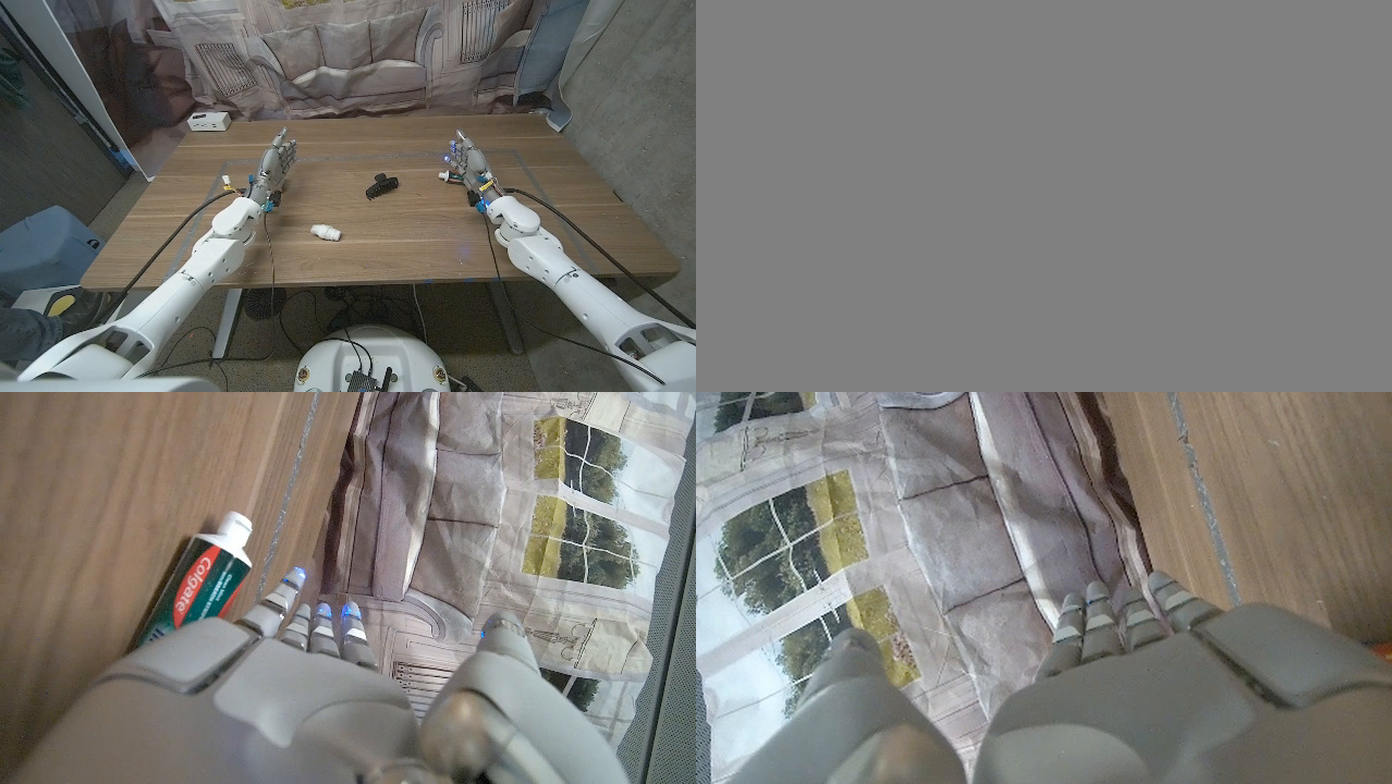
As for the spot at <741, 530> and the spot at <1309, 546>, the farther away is the spot at <741, 530>.
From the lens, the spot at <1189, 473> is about 28.8 cm away.
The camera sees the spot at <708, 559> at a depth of 59.1 cm.
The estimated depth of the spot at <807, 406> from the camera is 65.3 cm.
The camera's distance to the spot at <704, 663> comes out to 62.8 cm.
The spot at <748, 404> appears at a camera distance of 66.7 cm.
